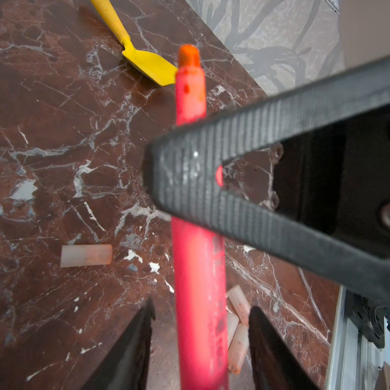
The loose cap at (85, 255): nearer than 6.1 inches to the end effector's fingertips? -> Yes
